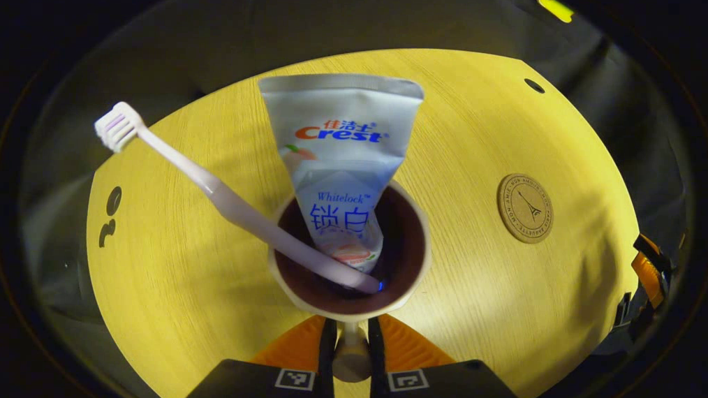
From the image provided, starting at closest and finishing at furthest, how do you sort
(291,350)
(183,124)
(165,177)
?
(291,350) → (165,177) → (183,124)

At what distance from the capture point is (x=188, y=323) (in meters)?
0.15

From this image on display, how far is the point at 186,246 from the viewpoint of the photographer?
0.603ft

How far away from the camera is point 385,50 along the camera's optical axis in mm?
307

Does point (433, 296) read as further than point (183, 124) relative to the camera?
No

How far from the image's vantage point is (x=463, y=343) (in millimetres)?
157

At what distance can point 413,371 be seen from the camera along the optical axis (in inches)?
2.29

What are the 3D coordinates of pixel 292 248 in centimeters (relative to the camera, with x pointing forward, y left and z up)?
(9.2, 2.7, -2.4)

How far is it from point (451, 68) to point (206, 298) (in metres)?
0.50

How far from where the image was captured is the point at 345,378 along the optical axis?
0.08m

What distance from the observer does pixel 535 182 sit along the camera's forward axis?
0.22 meters

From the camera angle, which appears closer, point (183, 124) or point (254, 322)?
point (254, 322)

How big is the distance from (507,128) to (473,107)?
0.196 ft

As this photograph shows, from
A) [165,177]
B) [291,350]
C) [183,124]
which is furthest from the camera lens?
[183,124]

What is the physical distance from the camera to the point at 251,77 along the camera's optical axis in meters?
0.28

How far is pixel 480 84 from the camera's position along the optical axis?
286 mm

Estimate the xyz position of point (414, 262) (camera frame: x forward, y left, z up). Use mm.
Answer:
(104, -30, -36)

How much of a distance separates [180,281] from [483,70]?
588mm

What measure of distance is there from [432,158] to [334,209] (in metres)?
0.18

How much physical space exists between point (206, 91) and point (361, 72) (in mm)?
240

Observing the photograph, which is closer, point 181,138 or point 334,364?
point 334,364

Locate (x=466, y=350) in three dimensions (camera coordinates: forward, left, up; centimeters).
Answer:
(15.3, -11.5, -17.0)

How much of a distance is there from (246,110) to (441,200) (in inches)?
10.48
